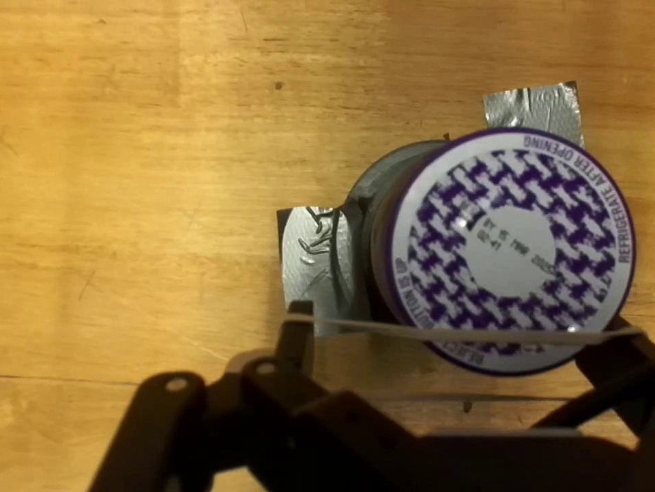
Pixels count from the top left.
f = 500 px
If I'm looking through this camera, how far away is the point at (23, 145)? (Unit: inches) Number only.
11.0

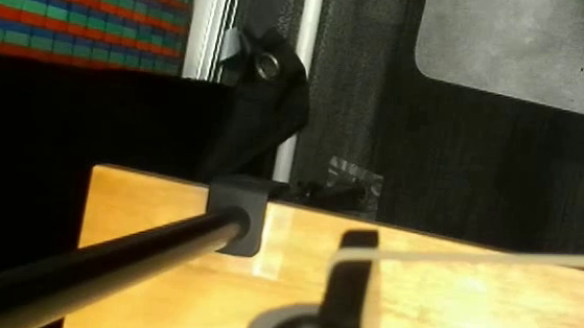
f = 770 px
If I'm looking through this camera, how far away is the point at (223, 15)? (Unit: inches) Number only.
56.5

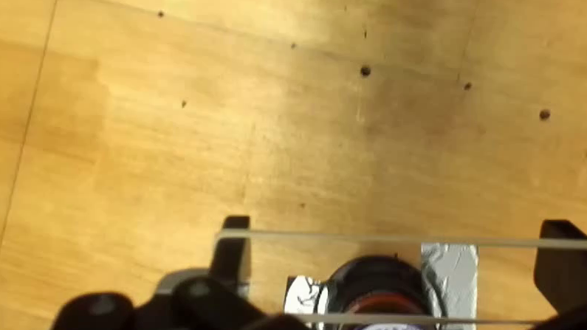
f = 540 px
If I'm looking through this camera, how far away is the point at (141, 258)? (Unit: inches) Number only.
19.7

